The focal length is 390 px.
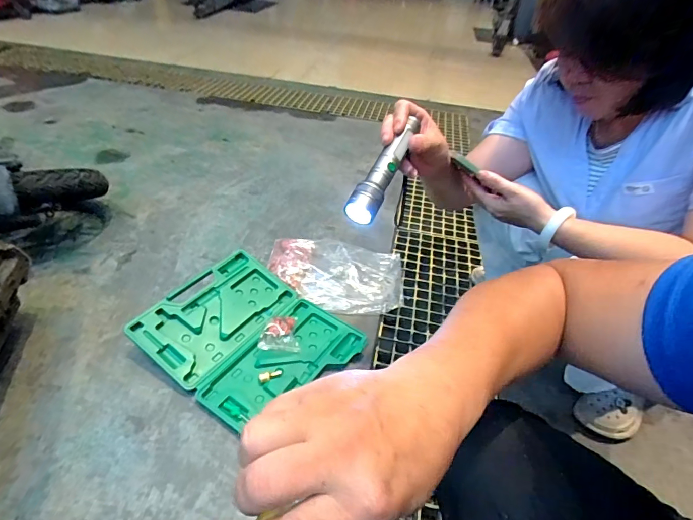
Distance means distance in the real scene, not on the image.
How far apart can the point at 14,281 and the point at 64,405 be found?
260 millimetres

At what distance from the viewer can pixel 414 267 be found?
115.4 cm

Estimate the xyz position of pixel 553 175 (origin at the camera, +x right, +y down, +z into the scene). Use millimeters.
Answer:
(383, -155, 723)

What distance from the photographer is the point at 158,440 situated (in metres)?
0.697

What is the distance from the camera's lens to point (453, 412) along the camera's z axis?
0.737 ft

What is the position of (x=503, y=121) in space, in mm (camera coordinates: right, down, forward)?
(301, -266, 754)

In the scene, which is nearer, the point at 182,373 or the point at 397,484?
the point at 397,484

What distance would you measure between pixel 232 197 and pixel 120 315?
56.2 centimetres

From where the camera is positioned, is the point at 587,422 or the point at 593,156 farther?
the point at 587,422

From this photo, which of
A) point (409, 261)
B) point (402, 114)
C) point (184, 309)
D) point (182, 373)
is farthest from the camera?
point (409, 261)

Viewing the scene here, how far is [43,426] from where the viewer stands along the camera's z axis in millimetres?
703

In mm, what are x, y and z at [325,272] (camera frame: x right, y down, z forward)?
(-57, 34, 1038)

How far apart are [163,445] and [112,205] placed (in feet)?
2.820

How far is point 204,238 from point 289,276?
0.327 metres

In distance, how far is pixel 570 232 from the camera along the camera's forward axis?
21.98 inches

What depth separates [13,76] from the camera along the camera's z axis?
199.3 centimetres

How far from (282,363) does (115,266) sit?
55.1 cm

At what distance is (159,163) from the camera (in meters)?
1.448

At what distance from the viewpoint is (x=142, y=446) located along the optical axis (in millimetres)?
689

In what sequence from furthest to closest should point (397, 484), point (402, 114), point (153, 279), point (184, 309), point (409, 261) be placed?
point (409, 261), point (153, 279), point (184, 309), point (402, 114), point (397, 484)

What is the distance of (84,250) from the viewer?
1090 mm

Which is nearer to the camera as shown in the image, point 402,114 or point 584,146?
point 402,114

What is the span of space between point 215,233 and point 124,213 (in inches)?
11.77
